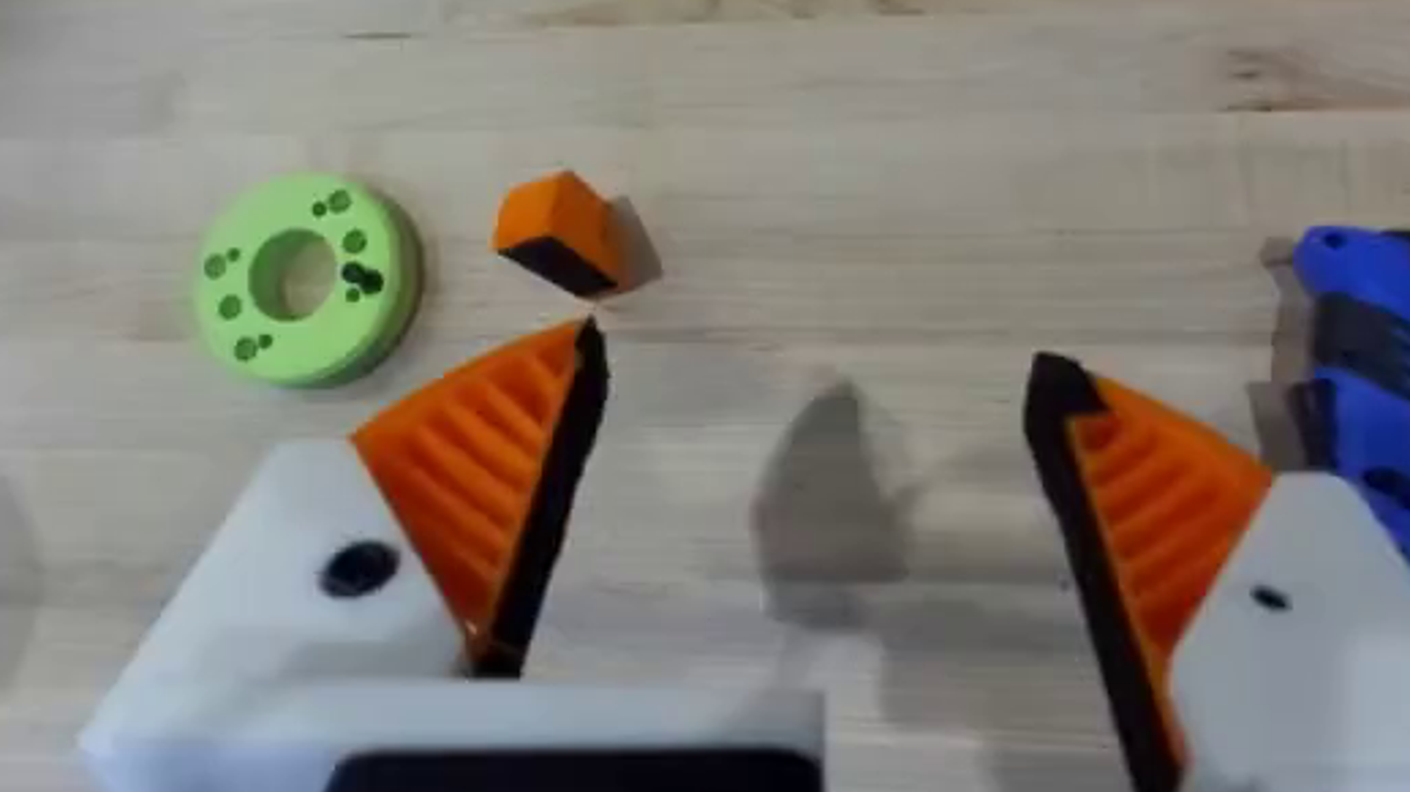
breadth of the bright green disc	91 mm
